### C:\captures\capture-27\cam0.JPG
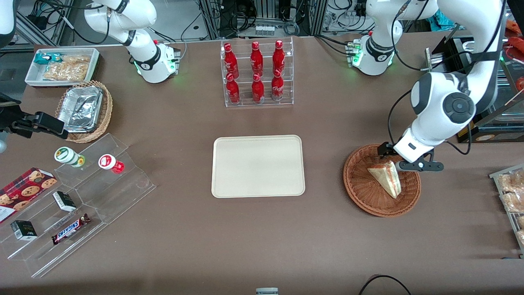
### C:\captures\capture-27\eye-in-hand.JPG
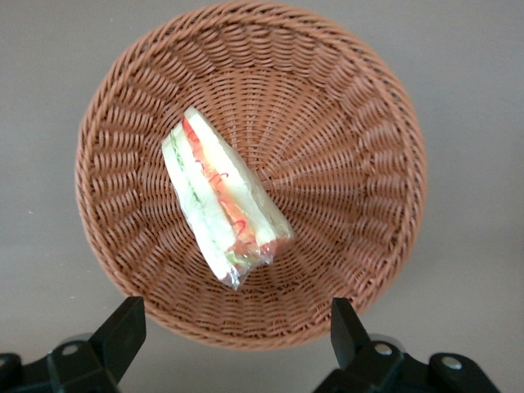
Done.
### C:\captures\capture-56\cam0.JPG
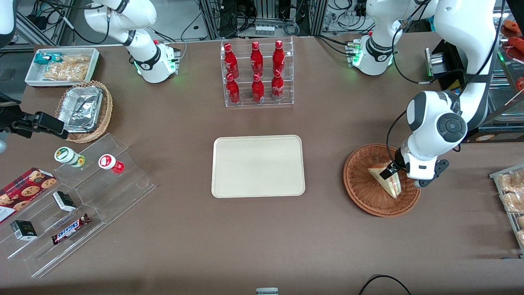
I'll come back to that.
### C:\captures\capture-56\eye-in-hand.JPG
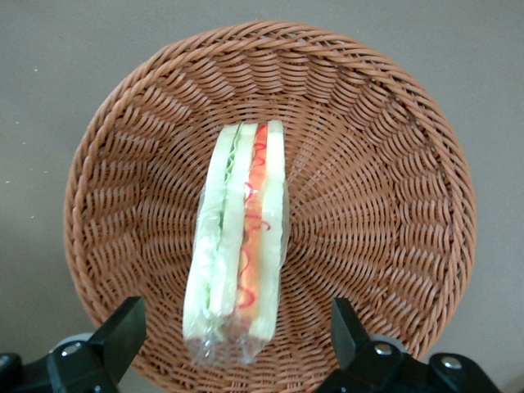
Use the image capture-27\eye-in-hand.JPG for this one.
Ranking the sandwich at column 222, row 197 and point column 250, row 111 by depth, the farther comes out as point column 250, row 111.
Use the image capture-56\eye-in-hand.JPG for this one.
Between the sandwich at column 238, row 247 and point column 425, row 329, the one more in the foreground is the sandwich at column 238, row 247.
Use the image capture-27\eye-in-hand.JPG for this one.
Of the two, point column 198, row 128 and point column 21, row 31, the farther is point column 21, row 31.
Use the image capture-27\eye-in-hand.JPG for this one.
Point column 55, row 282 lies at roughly 34cm from the camera.
